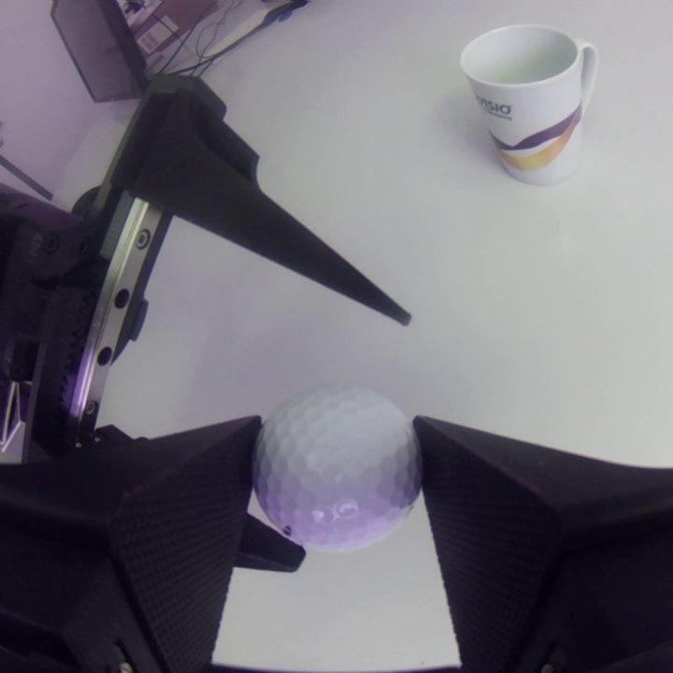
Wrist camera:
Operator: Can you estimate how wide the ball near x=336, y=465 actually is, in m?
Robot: 0.048
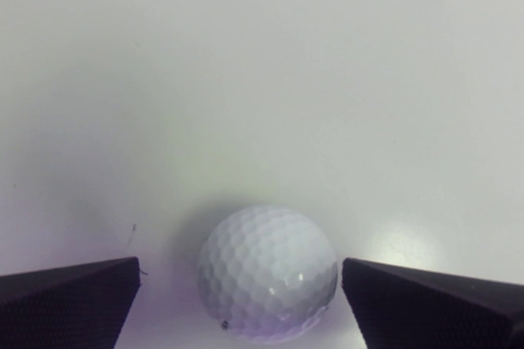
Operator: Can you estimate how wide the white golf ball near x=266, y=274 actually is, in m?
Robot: 0.043
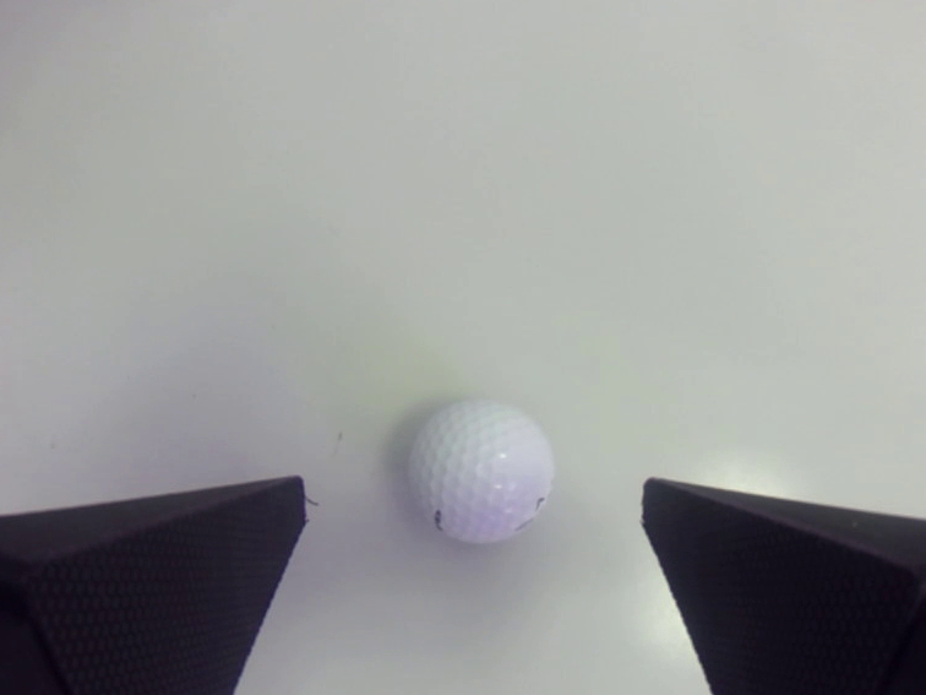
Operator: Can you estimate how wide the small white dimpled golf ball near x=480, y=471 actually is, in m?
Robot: 0.042
